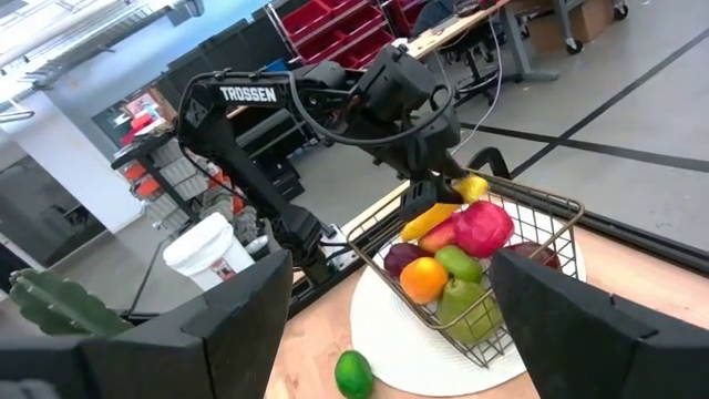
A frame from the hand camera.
1. If I'm looking through this camera, how far away is the spot at <584, 303> (cm)? No need to be exact.
7 cm
2. If I'm looking through this camera, how far away is the spot at <523, 93> (cm)? No need to be exact.
295 cm
3. If I'm looking through this camera, how far away is the spot at <572, 265> (cm)? No need to be exact.
47 cm
4. If I'm looking through this camera, how far away is the spot at <534, 99> (cm)? No need to be exact.
278 cm
5. If I'm looking through this camera, how far away is the spot at <571, 100> (cm)? No need to be exact.
249 cm
6. If I'm looking through this camera, how far away is the spot at <38, 88> (cm)? No need to be exact.
448 cm
